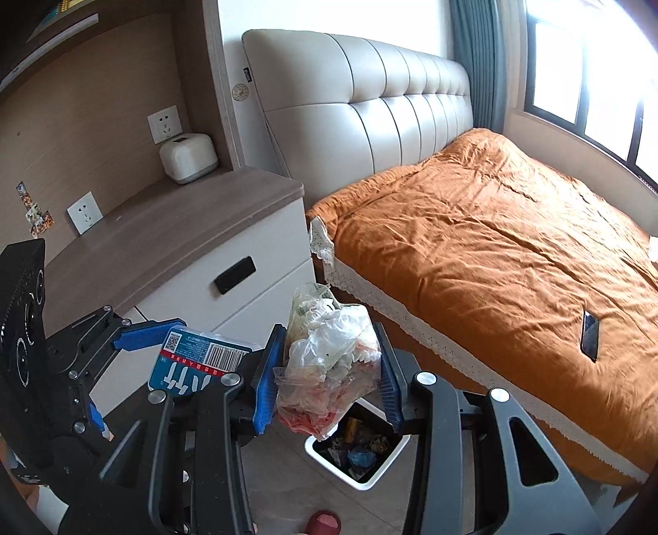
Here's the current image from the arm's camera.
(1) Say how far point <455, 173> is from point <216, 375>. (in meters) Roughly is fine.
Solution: 1.19 m
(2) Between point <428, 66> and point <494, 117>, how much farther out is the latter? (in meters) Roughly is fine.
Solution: 0.48 m
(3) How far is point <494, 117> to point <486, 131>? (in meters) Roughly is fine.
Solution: 0.32 m
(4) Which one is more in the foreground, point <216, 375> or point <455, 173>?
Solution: point <216, 375>
